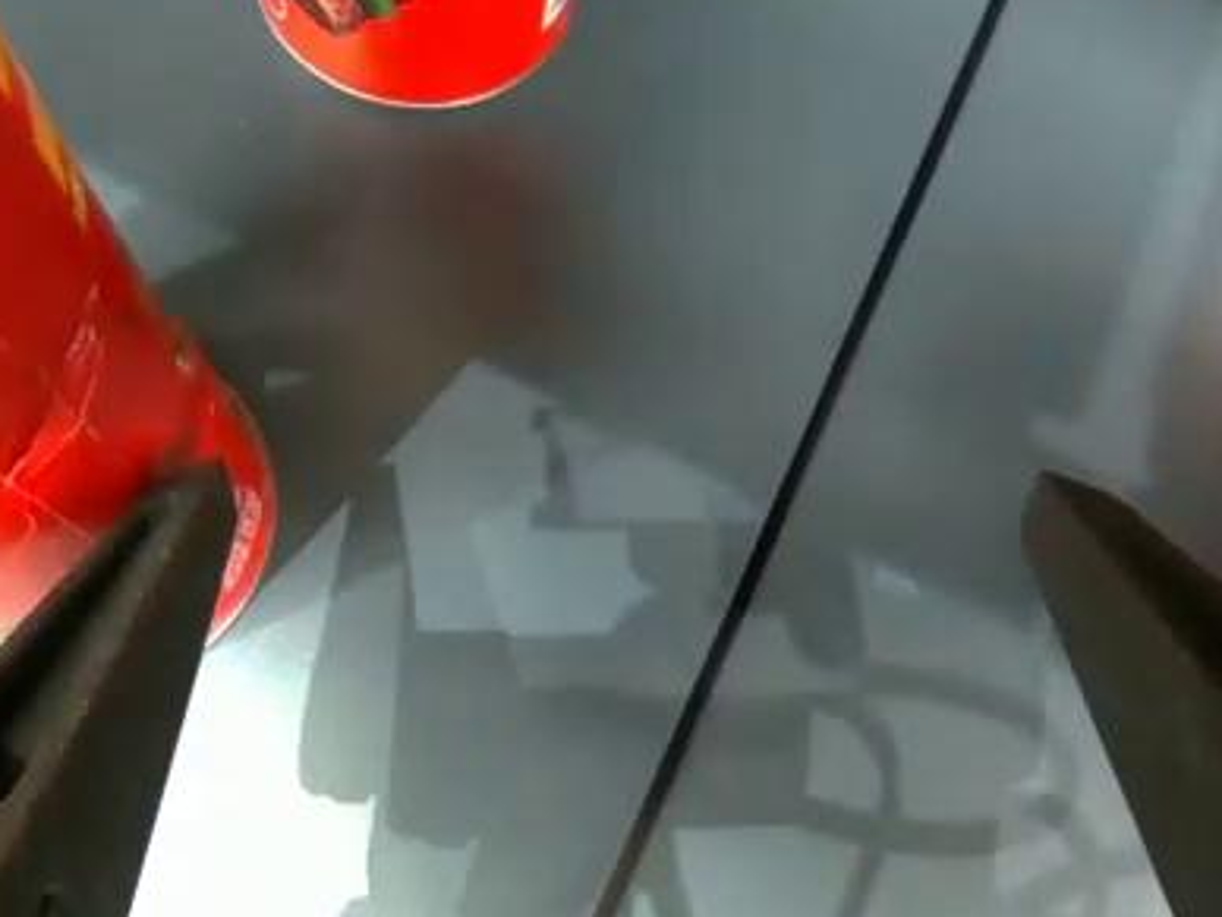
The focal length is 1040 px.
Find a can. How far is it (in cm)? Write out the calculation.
Location: (423, 36)
Edges: (275, 34), (562, 34)
Apparent size = 562 − 275 = 287 px
True size ≈ 6.2 cm
Distance from the camera = focal length × true size / apparent size = 1040 × 6.2 / 287 = 22.5 cm
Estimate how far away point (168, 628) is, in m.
0.102
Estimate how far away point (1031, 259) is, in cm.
24.5
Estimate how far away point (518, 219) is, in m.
0.230
